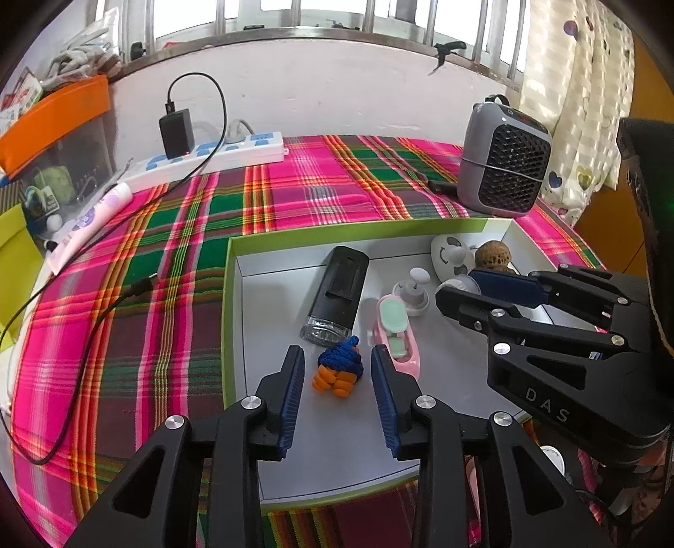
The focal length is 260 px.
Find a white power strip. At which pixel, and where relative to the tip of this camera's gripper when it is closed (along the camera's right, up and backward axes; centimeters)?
[246,155], offset (-11.8, 20.6, -16.3)

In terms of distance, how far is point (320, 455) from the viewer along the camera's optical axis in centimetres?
10.5

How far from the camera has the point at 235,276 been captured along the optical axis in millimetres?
152

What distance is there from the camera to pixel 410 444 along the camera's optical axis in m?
0.063

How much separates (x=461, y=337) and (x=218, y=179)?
1.008ft

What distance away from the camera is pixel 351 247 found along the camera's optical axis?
177 mm

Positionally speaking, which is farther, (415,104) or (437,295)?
(415,104)

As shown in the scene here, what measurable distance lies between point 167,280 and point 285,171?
19.7 centimetres

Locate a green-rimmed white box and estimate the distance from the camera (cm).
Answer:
(230,295), 13.1 cm

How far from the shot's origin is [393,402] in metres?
0.078

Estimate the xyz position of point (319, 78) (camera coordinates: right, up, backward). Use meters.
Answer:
(-0.032, 0.388, -0.368)

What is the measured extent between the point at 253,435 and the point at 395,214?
0.227 metres

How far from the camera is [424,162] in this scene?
0.359 meters

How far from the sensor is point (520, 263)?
19.5 cm

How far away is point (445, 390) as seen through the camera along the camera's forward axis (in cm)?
12.9

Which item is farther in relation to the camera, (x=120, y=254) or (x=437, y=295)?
(x=120, y=254)

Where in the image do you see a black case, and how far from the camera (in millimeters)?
(337, 291), 142 millimeters

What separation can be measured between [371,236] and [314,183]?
13.9 centimetres

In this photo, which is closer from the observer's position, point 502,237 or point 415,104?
point 502,237

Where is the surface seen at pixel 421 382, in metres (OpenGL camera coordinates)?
(0.047, -0.053, -0.132)
